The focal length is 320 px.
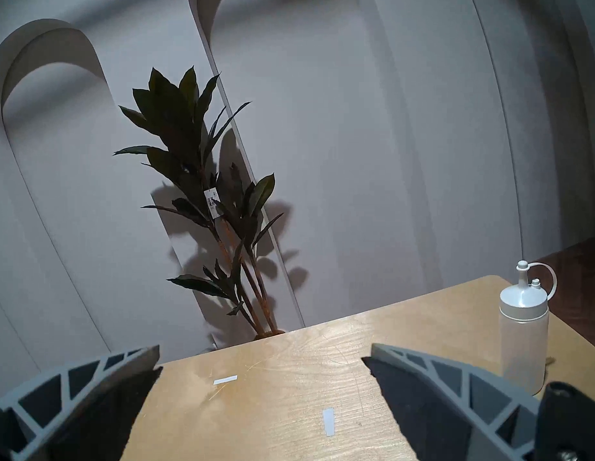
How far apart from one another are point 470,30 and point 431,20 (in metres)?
0.21

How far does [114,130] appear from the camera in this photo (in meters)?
1.57

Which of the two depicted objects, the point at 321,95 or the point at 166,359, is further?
the point at 166,359

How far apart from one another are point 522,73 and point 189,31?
5.862ft

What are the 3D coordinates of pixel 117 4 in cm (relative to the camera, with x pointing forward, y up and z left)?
(128.8, 107.7, 81.7)

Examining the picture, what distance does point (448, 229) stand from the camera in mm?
1637

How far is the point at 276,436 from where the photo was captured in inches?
14.77

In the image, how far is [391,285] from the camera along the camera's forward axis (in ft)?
6.24

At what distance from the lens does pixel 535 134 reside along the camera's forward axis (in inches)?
69.01

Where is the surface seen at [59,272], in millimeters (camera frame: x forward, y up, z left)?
(1656, -230, 1416)

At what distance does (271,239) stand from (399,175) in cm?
78.0

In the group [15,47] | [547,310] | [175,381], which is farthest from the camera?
[15,47]

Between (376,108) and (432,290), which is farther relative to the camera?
(432,290)

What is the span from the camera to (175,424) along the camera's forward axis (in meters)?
0.44

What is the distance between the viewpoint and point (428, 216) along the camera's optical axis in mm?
1636

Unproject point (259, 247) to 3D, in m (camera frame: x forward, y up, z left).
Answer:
(1.609, -0.083, 0.191)

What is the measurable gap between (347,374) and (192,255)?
1.29 metres

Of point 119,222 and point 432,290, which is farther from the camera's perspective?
point 432,290

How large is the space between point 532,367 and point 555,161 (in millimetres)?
2069

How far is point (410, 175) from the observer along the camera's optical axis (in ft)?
5.55

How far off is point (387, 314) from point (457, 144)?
4.239ft

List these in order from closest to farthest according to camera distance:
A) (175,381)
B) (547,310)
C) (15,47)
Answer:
(547,310)
(175,381)
(15,47)

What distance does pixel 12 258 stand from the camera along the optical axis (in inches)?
58.66
